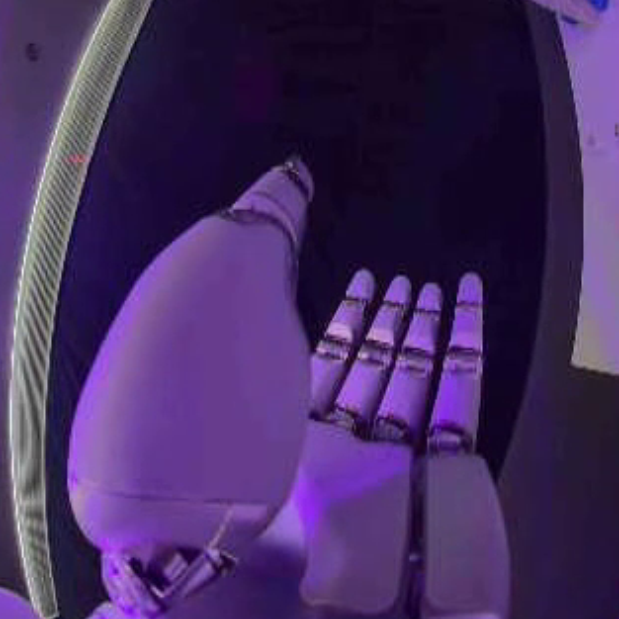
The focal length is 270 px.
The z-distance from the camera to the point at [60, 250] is thirty-three inches.
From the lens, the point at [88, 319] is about thirty-one inches away.
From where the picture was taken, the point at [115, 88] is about thirty-four inches away.
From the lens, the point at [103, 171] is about thirty-two inches away.
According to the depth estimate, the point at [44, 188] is twenty-nine inches from the camera.
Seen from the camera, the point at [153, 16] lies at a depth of thirty-four inches.
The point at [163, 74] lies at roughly thirty inches from the camera.
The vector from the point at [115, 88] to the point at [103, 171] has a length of sixteen inches.
